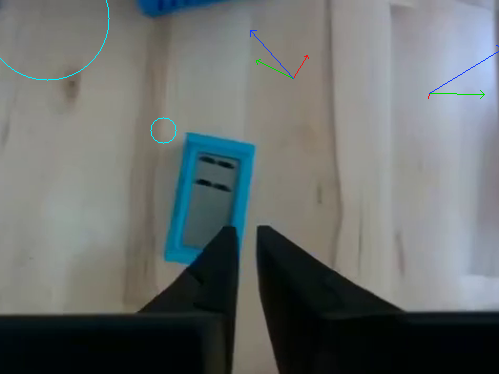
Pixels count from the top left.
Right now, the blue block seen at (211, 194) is 6.4 centimeters from the gripper tips.
